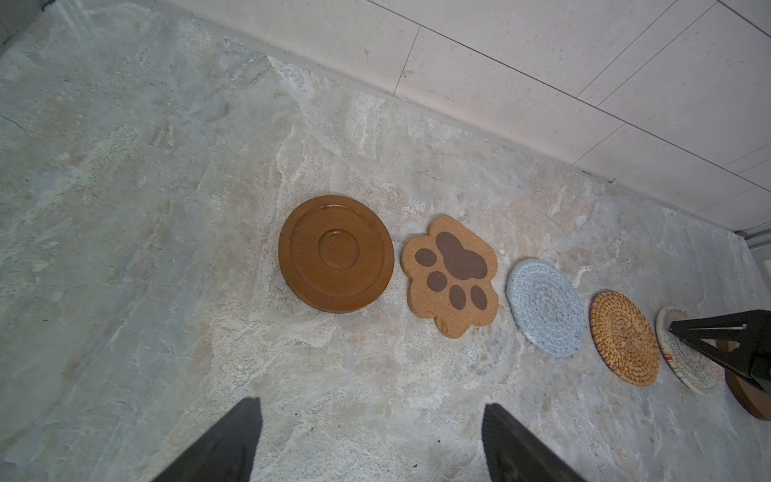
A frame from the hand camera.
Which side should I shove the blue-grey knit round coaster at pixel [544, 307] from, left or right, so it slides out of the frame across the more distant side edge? right
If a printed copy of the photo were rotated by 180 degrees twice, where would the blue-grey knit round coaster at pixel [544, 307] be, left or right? right
